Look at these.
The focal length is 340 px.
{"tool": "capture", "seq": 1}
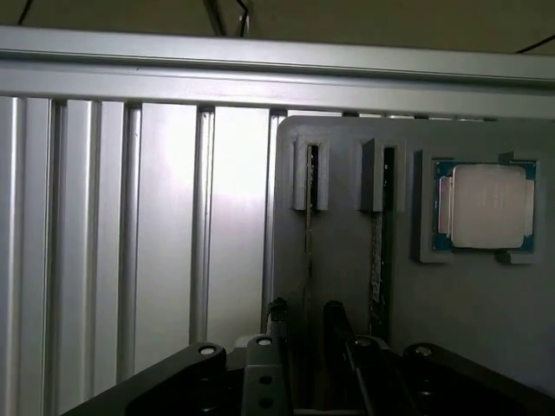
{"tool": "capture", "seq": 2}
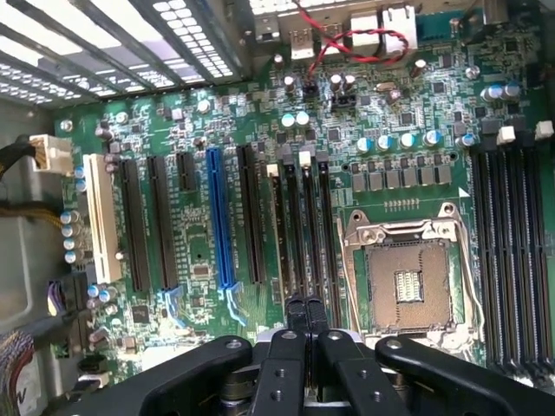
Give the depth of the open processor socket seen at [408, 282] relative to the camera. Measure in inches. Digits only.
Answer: 8.5
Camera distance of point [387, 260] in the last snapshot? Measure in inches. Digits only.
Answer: 8.5
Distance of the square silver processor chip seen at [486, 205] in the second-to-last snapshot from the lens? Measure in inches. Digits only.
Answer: 6.6
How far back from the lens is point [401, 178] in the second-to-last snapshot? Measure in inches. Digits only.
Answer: 6.1
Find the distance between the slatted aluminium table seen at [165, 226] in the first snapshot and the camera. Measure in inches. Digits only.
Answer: 7.3
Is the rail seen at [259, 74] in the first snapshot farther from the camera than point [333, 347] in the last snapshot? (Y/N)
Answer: Y
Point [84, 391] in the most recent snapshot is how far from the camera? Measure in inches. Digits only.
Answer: 8.9
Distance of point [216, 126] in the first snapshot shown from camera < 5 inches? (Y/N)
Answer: N
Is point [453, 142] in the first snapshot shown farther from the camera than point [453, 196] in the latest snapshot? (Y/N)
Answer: N
